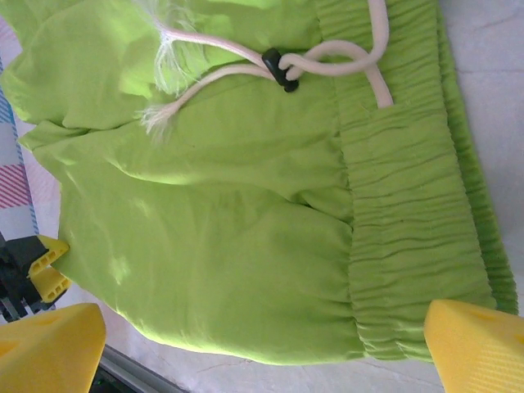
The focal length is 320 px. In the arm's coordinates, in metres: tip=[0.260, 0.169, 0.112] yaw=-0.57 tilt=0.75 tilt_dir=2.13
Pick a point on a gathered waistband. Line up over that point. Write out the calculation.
Gathered waistband: pixel (409, 213)
Going straight down, the gripper lands at: (350, 263)
Offset right in the image ≈ 0.018 m
Offset up in the image ≈ 0.021 m
Image right, in the arm's axes = (cos(yaw), sin(yaw)) = (cos(-0.57), sin(-0.57)) = (0.842, -0.540)
Image up, in the arm's axes = (-sin(yaw), cos(yaw)) = (0.540, 0.842)
Move = offset right * image right + offset up * image up = 0.018 * (0.842, -0.540) + 0.021 * (0.540, 0.842) = (0.026, 0.008) m
New position = tip + move = (0.260, 0.169) + (0.026, 0.008) = (0.286, 0.177) m
Distance to move = sqrt(0.026^2 + 0.008^2) = 0.027 m
Lined up before moving (within 0.02 m)? 0.027 >= 0.02, so no
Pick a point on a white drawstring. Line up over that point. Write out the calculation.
White drawstring: pixel (329, 70)
Going straight down, the gripper lands at: (350, 263)
Offset right in the image ≈ -0.020 m
Offset up in the image ≈ 0.082 m
Image right, in the arm's axes = (cos(yaw), sin(yaw)) = (cos(-0.57), sin(-0.57)) = (0.842, -0.540)
Image up, in the arm's axes = (-sin(yaw), cos(yaw)) = (0.540, 0.842)
Move = offset right * image right + offset up * image up = -0.020 * (0.842, -0.540) + 0.082 * (0.540, 0.842) = (0.027, 0.080) m
New position = tip + move = (0.260, 0.169) + (0.027, 0.080) = (0.287, 0.249) m
Distance to move = sqrt(0.027^2 + 0.080^2) = 0.084 m
Lined up before moving (within 0.02 m)? 0.084 >= 0.02, so no
